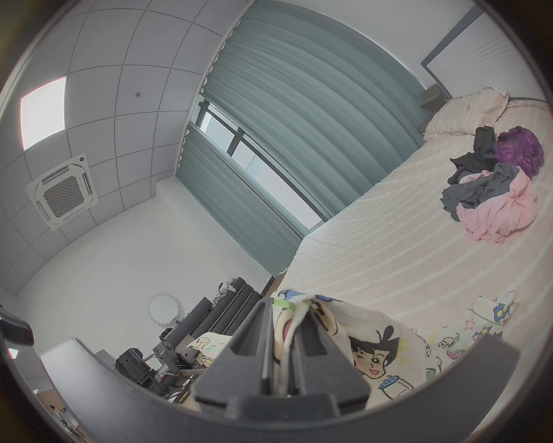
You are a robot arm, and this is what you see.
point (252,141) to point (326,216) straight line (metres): 1.4
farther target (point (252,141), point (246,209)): point (246,209)
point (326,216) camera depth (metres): 1.9
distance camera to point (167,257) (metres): 2.2
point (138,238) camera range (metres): 2.0
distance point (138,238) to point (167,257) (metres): 0.6
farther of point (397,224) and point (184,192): point (184,192)
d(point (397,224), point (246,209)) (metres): 2.0
